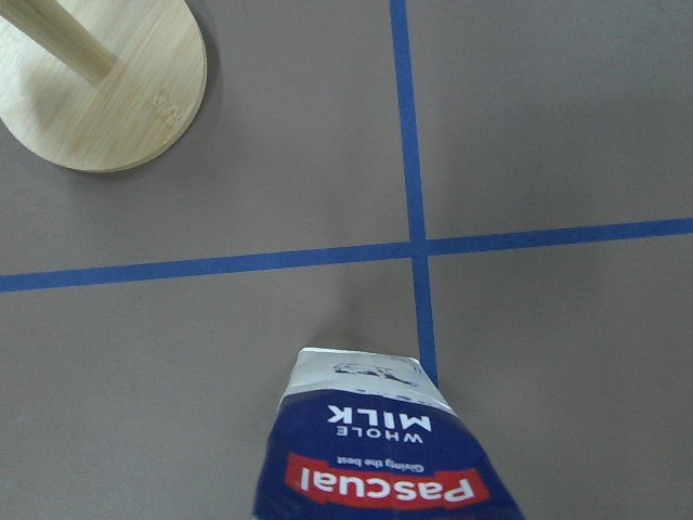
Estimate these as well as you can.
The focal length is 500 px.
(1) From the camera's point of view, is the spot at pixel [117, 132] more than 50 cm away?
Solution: no
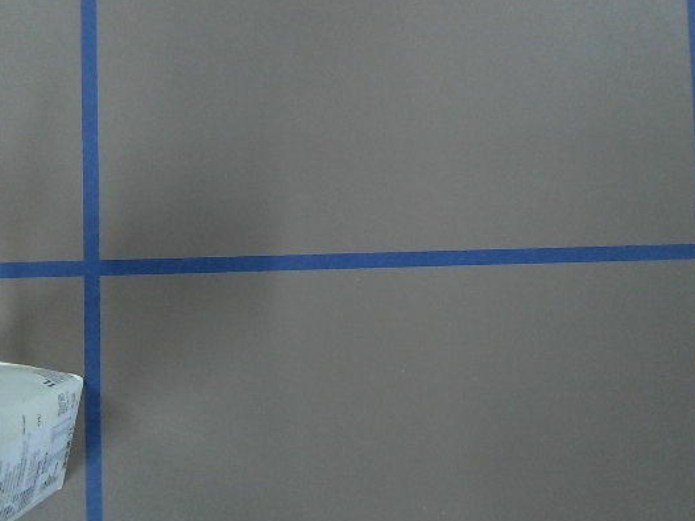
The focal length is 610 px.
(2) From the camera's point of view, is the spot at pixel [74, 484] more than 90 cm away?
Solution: no
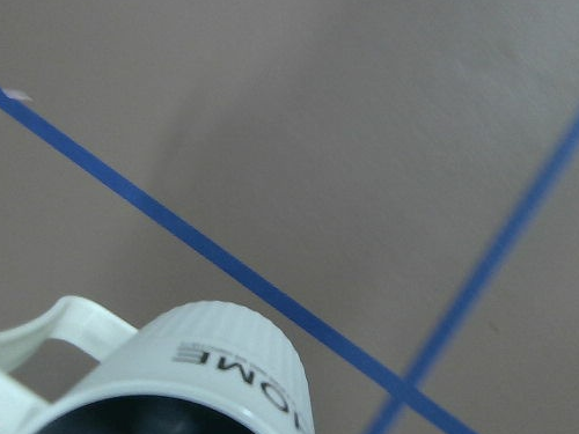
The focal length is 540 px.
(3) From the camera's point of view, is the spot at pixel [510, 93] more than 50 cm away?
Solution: no
